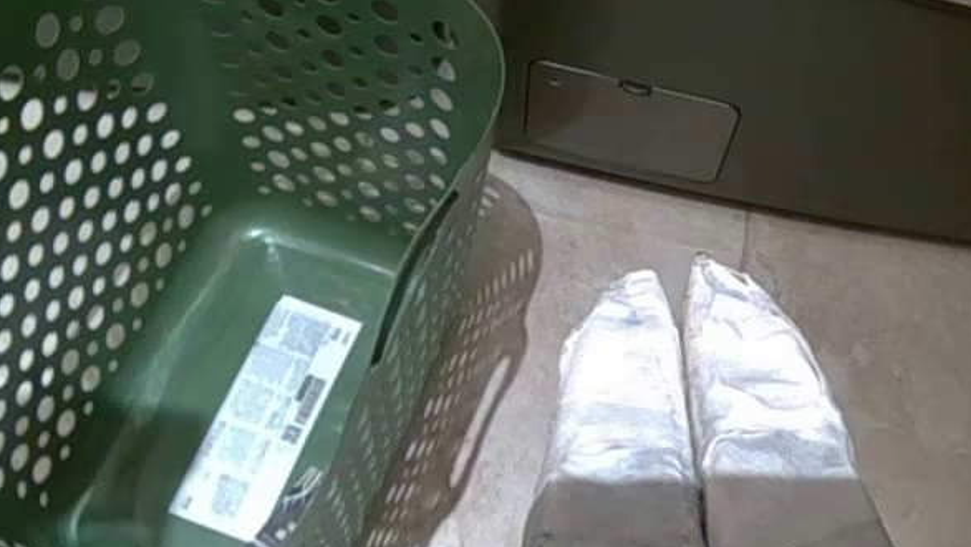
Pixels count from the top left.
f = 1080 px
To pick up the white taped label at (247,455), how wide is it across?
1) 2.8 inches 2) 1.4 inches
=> 1
